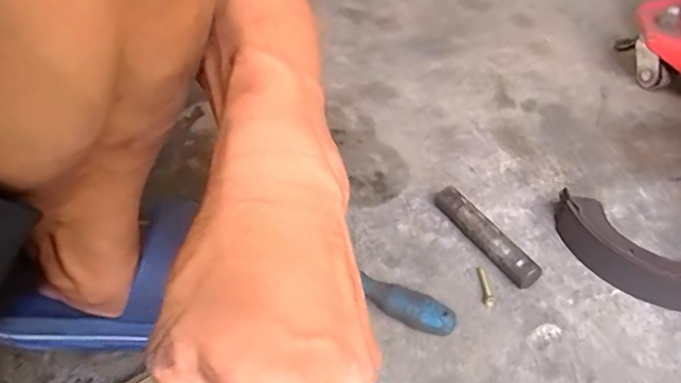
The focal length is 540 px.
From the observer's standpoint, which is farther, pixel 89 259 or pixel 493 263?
pixel 493 263

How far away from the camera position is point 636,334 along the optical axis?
41.6 cm

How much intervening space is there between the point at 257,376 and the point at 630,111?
63.1 cm

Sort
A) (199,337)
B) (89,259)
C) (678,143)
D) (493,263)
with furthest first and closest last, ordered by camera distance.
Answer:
(678,143)
(493,263)
(89,259)
(199,337)

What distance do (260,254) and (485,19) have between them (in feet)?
2.394

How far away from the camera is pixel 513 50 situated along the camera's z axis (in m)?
0.748

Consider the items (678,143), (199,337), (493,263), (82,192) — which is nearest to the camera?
(199,337)

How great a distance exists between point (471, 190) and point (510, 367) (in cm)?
20.3

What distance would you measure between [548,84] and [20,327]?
0.618m

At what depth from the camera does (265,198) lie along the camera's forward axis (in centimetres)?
19.6

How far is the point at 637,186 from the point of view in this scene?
541 millimetres

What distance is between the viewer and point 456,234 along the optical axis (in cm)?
50.6

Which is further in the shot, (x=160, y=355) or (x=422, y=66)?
(x=422, y=66)

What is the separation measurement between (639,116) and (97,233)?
1.949 feet

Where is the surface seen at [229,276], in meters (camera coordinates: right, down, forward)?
(-0.035, 0.027, 0.175)

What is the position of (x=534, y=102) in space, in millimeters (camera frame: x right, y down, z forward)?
(241, -108, 653)

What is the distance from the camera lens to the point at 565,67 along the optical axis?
71.3 centimetres

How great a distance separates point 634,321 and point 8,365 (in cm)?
50.8

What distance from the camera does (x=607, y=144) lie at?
594 millimetres

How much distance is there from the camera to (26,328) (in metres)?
0.432

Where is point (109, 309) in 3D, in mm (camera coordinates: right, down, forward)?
(-168, 89, 412)

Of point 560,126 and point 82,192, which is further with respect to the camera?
point 560,126

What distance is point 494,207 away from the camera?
0.530 meters
